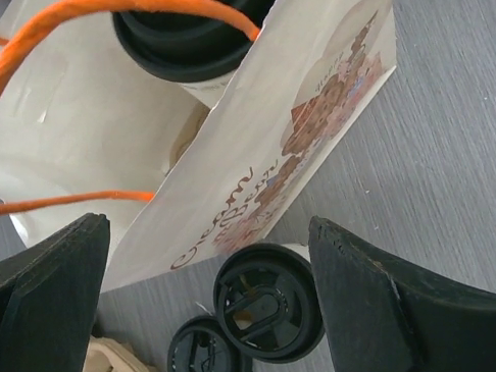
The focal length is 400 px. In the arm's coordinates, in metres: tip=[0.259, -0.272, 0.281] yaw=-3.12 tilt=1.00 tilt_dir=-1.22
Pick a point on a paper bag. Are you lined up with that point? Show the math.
Paper bag: pixel (84, 121)
Spot straight below the gripper: (334, 206)
Offset right in the picture ≈ -0.135 m
Offset up in the picture ≈ 0.063 m
Picture right, in the arm's axes = (cos(yaw), sin(yaw)) = (cos(-3.12), sin(-3.12)) = (-1.000, -0.022)
Picture up, in the arm's axes = (-sin(yaw), cos(yaw)) = (0.022, -1.000)
Move = offset right × picture right + offset up × picture up = -0.135 × (-1.000, -0.022) + 0.063 × (0.022, -1.000) = (0.136, -0.060) m
Goal = tip + move = (0.259, -0.272) + (0.136, -0.060) = (0.395, -0.332) m
Distance to move = √(0.136² + (-0.060)²) = 0.149 m
Lined up (within 0.02 m)? 0.149 ≥ 0.02, so no
